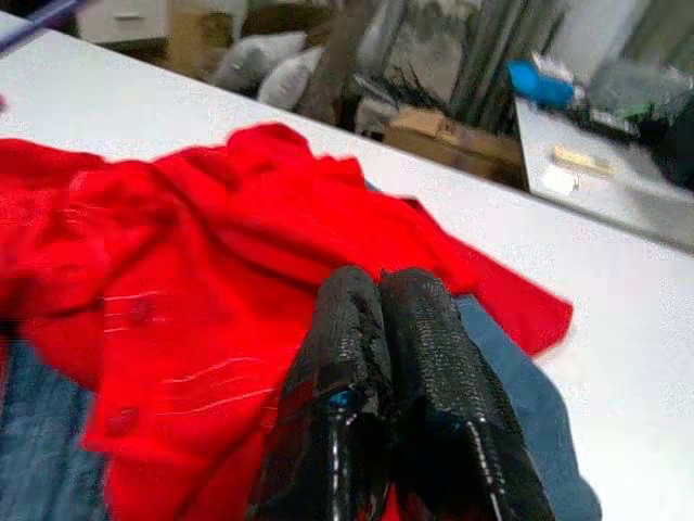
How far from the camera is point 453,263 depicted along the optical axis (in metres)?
0.352

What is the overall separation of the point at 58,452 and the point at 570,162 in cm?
94.4

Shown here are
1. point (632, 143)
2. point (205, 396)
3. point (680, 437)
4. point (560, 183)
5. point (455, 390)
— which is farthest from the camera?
point (632, 143)

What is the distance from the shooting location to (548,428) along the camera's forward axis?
26.0 cm

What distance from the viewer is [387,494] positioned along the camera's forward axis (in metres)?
0.062

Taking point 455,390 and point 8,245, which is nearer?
point 455,390

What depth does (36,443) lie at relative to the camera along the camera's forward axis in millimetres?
192

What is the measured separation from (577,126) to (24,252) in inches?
51.13

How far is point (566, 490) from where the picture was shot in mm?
235

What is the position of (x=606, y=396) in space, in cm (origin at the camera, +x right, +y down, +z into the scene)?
(21.5, 11.5, 35.8)

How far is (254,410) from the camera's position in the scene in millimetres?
156

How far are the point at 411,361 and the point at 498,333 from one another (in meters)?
0.276

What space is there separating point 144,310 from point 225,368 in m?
0.056

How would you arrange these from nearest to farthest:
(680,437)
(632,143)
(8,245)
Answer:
(8,245)
(680,437)
(632,143)

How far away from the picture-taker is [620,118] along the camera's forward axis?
1.188m

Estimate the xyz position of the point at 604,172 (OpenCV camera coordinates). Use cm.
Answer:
(52.7, -17.5, 88.3)

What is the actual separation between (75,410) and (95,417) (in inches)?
1.66

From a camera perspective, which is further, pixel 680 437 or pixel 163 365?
pixel 680 437

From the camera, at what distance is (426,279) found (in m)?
0.083

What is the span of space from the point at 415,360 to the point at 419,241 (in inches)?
11.98

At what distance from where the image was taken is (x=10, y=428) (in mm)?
195

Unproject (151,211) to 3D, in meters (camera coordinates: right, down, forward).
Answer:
(-0.104, -0.025, 0.232)

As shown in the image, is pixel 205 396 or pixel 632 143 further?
pixel 632 143
